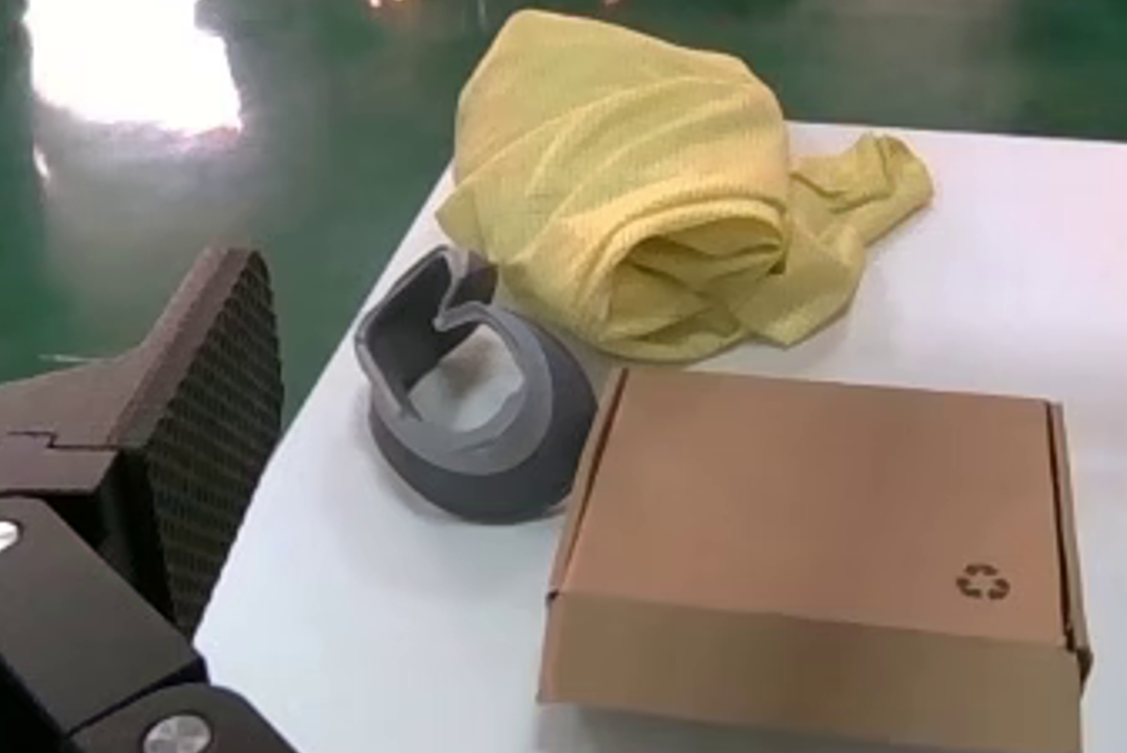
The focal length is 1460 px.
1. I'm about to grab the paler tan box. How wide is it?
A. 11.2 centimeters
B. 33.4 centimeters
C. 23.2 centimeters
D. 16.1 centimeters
C. 23.2 centimeters
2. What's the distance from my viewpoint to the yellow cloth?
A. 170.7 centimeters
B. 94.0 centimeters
B. 94.0 centimeters
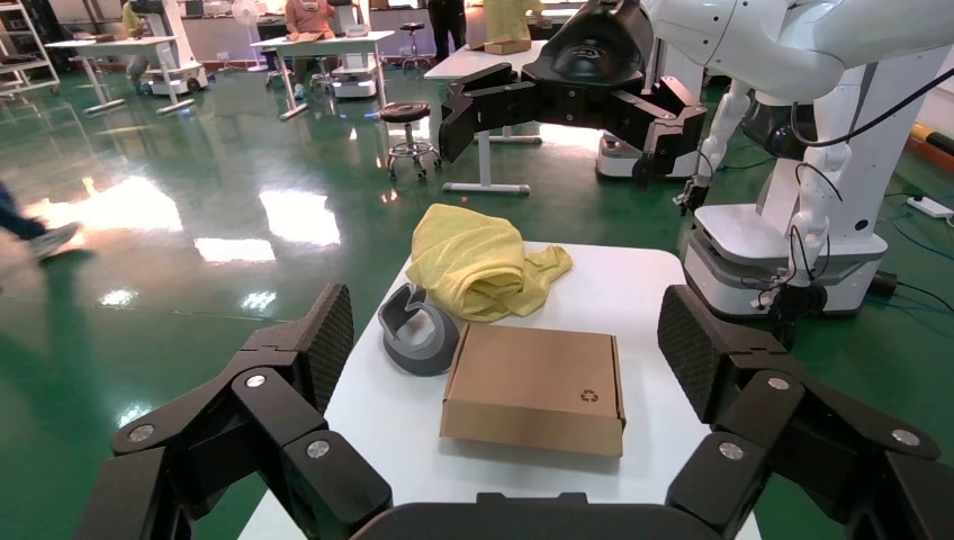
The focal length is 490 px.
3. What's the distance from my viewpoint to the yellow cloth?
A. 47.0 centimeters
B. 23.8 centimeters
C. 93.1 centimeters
C. 93.1 centimeters
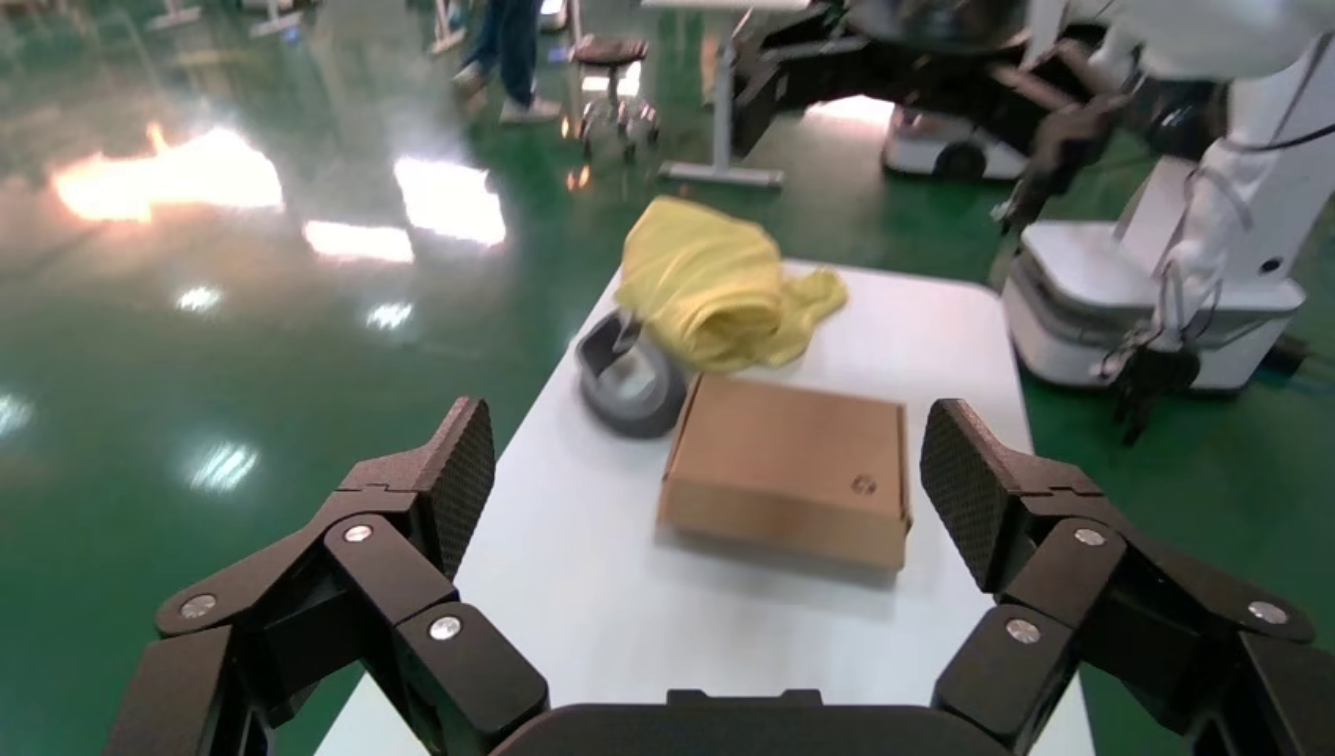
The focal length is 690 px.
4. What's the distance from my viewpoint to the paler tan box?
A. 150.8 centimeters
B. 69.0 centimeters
B. 69.0 centimeters
